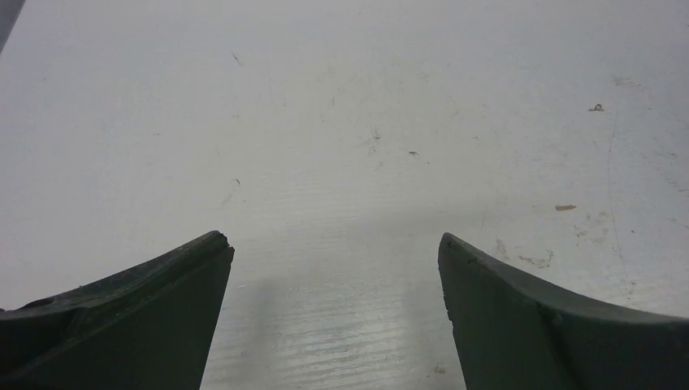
In camera coordinates, point (123, 304) has a depth of 7.6 cm.
The depth gap between point (222, 227) and the farther point (659, 25) is 8.2 cm.
Of the pair point (589, 318) and point (181, 153), the one farther out is point (181, 153).
Measured from the camera, point (545, 44) is 28.5 cm away.
Looking through the camera, point (85, 128) is about 25.0 cm away.
The distance of point (222, 227) from point (85, 128) is about 13.7 cm.
